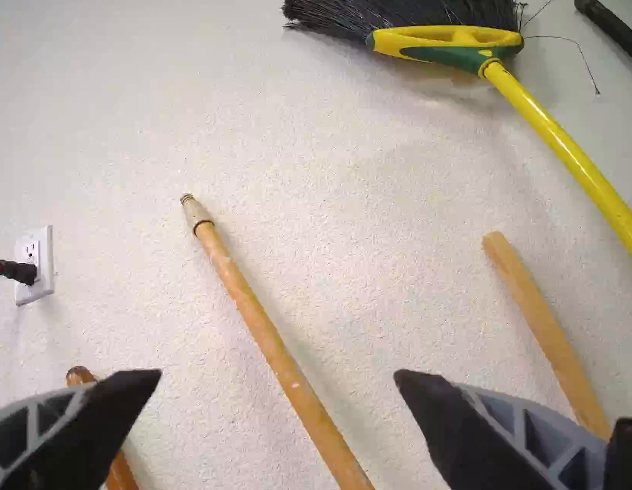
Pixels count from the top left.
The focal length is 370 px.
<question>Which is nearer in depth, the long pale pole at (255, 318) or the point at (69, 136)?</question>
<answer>The long pale pole at (255, 318).</answer>
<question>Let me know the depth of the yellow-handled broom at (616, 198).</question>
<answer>Roughly 33.0 cm.</answer>
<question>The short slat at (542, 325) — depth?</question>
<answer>Roughly 37.5 cm.</answer>
